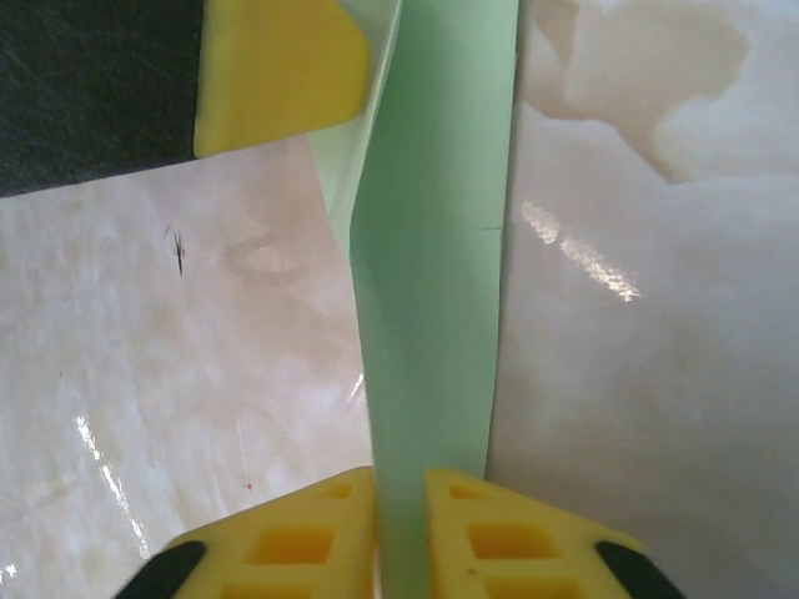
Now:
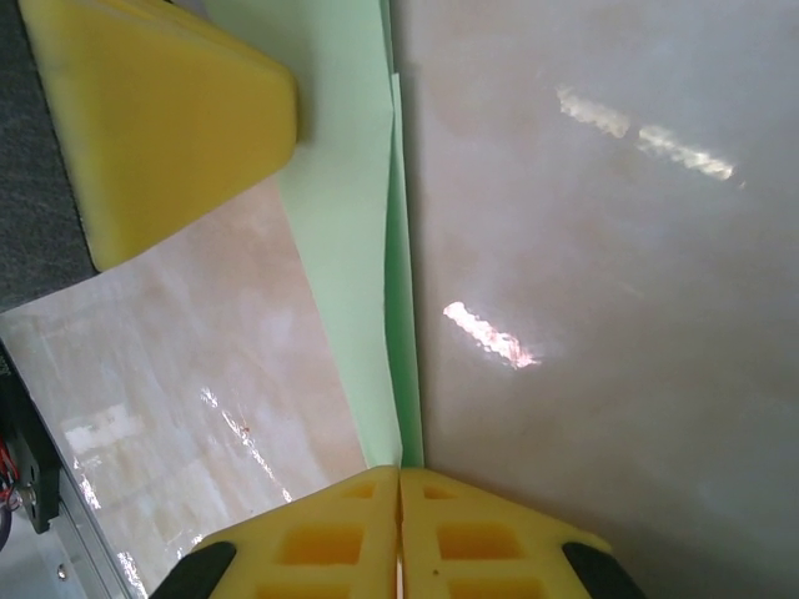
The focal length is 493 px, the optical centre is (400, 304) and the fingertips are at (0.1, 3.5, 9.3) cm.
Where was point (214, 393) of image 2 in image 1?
[215, 443]
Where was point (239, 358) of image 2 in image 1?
[259, 418]
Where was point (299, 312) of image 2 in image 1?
[346, 392]
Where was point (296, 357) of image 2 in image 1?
[332, 433]
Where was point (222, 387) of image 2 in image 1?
[229, 440]
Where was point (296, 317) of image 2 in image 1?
[342, 396]
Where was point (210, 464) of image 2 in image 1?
[186, 513]
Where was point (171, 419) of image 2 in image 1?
[146, 456]
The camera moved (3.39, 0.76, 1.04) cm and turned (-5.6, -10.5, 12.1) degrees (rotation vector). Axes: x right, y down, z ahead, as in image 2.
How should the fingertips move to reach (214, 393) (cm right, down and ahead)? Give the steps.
Same point in image 1: (215, 443)
Lens distortion: small
Without the rotation = (215, 443) rotated by (5.6, 10.5, -12.1) degrees = (341, 411)
Disparity in x = 341 - 214 = 127 px
Pixels from centre = 341 - 400 = -59 px
Depth = (focal length * move right - pixels from centre * move ahead) / disparity = (493 * 3.39 - (-59) * 1.04) / 127 = (1671.27 - (-61.36)) / 127 = 1732.63 / 127 = 13.6 cm
Right of the camera = (x - centre x) * depth / focal length = (214 - 400) * 13.6 / 493 = -5.1 cm
Down from the camera = (y - centre y) * depth / focal length = (393 - 304) * 13.6 / 493 = 2.5 cm
From the fingertips = (right, down, depth) - fingertips = (-5.1, 2.5, 13.6) - (0.1, 3.5, 9.3) = (-5.2, -1.0, 4.3) cm
Is that point where the fingertips would close? no
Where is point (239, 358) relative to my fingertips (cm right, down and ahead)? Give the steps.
Same point in image 1: (259, 418)
Lens distortion: small
Without the rotation = (259, 418) rotated by (5.6, 10.5, -12.1) degrees = (374, 382)
Disparity in x = 374 - 239 = 135 px
Pixels from centre = 374 - 400 = -26 px
Depth = (focal length * move right - pixels from centre * move ahead) / disparity = (493 * 3.39 - (-26) * 1.04) / 135 = (1671.27 - (-27.04)) / 135 = 1698.31 / 135 = 12.6 cm
Right of the camera = (x - centre x) * depth / focal length = (239 - 400) * 12.6 / 493 = -4.1 cm
Down from the camera = (y - centre y) * depth / focal length = (358 - 304) * 12.6 / 493 = 1.4 cm
From the fingertips = (right, down, depth) - fingertips = (-4.1, 1.4, 12.6) - (0.1, 3.5, 9.3) = (-4.2, -2.1, 3.3) cm
Is that point where the fingertips would close? no
